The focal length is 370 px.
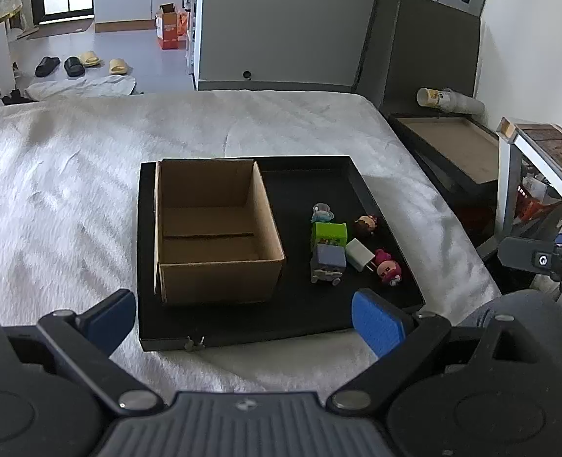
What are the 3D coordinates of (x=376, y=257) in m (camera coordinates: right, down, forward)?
(0.156, 0.048, 0.583)

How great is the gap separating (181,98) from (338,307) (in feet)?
2.18

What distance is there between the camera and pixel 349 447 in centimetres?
5.0

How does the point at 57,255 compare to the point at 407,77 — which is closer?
the point at 57,255

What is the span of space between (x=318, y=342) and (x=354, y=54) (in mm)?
1878

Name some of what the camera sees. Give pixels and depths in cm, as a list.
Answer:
- white bed cover [5,183]: 58.3 cm
- white charger [360,254]: 57.8 cm
- empty open cardboard box [216,232]: 56.6 cm
- black tray [299,183]: 69.5 cm
- dark side table [451,143]: 97.8 cm
- pale blue figurine [322,212]: 62.2 cm

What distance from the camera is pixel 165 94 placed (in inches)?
34.71

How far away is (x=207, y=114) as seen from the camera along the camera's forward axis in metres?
0.84

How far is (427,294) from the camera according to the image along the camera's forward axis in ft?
1.83

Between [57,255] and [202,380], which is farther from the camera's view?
[57,255]

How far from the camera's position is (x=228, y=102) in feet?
2.93

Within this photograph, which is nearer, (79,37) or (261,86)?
(261,86)

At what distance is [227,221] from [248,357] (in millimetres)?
228

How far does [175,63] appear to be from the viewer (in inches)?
83.00

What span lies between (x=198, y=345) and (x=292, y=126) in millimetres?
591

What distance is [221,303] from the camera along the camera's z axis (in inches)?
19.10

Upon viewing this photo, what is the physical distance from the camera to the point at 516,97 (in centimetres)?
98.9

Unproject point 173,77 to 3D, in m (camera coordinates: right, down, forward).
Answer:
(-0.629, -0.895, 1.964)
